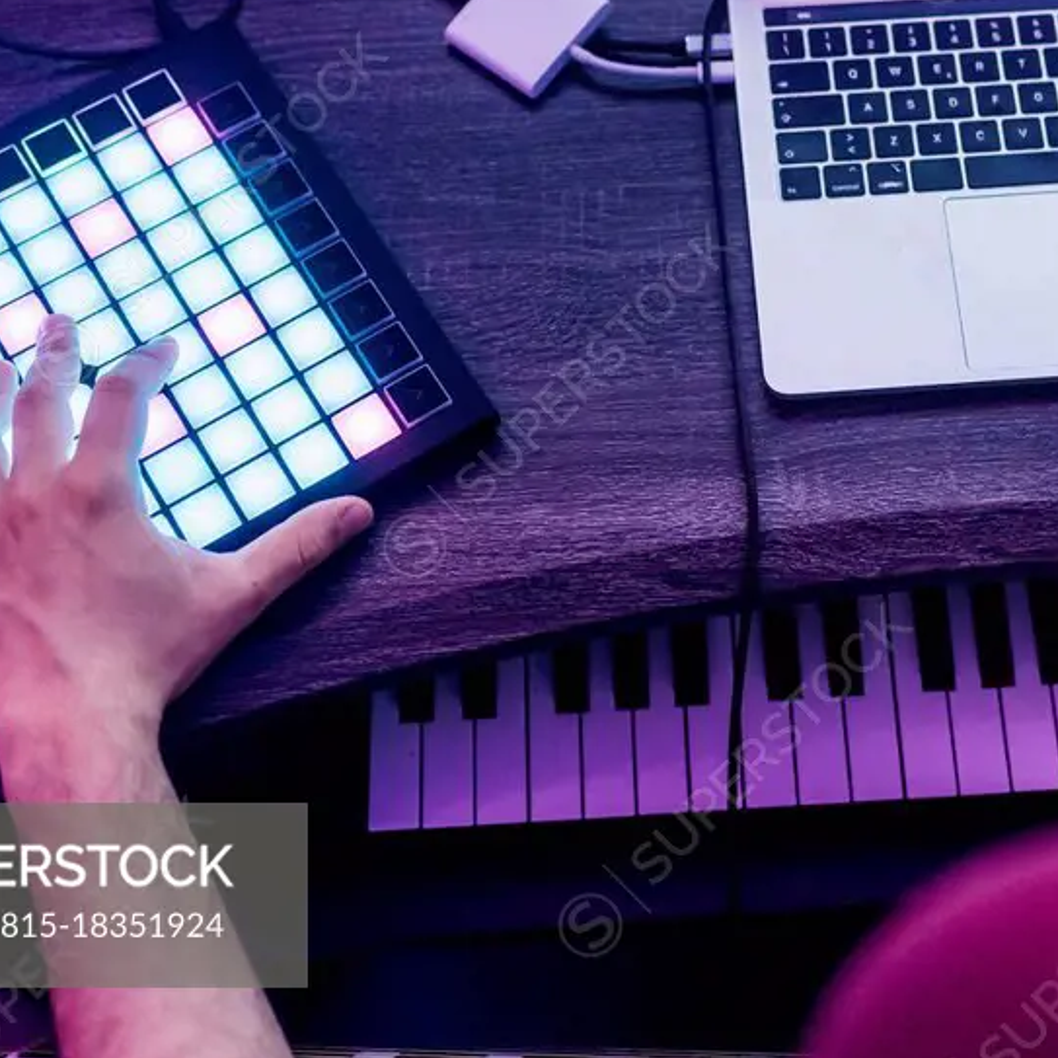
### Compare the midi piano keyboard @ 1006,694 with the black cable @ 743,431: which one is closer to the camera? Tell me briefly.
The black cable, it seems.

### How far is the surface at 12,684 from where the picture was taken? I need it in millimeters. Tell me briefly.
Estimated at 702 millimetres.

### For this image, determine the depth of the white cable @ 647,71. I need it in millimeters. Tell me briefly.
That's 823 millimetres.

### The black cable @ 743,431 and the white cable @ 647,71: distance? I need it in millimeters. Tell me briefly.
~172 millimetres

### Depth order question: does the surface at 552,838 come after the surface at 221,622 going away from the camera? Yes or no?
Yes

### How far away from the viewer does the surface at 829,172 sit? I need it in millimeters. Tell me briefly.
The surface at 829,172 sits about 795 millimetres away.

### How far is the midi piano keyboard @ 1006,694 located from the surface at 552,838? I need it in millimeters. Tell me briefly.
Close to 222 millimetres.

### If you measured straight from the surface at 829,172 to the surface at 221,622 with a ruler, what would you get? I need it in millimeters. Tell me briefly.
My estimate is 306 millimetres.

